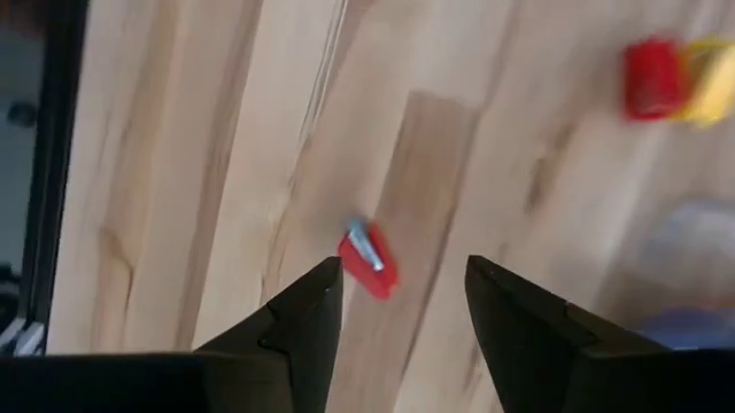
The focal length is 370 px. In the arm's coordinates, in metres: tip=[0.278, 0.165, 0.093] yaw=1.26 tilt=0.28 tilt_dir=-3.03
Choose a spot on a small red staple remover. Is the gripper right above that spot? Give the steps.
Small red staple remover: at (368, 262)
Spot straight below the gripper: (414, 222)
Offset right in the image ~ -0.024 m
Offset up in the image ~ -0.020 m
Image right, in the arm's axes = (cos(yaw), sin(yaw)) = (cos(1.26), sin(1.26)) = (0.306, 0.952)
Image up, in the arm's axes = (-sin(yaw), cos(yaw)) = (-0.952, 0.306)
Move = offset right * image right + offset up * image up = -0.024 * (0.306, 0.952) + (-0.020) * (-0.952, 0.306) = (0.012, -0.029) m
Goal = tip + move = (0.278, 0.165) + (0.012, -0.029) = (0.290, 0.136) m
Distance to move = sqrt(0.012**2 + (-0.029)**2) = 0.031 m
Lined up (within 0.02 m)? 0.031 >= 0.02, so no
